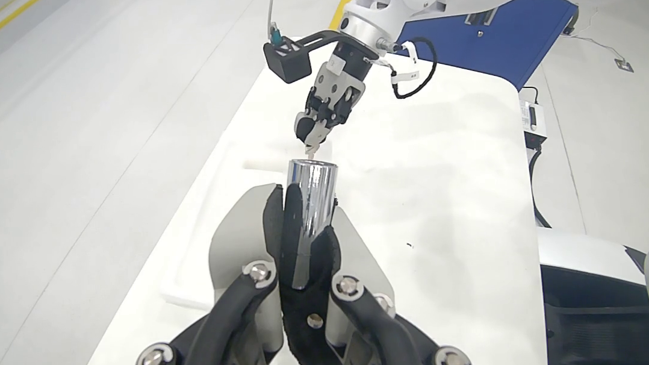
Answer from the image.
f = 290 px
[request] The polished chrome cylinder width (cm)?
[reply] 1.6 cm
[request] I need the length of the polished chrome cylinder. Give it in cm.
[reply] 4.8 cm
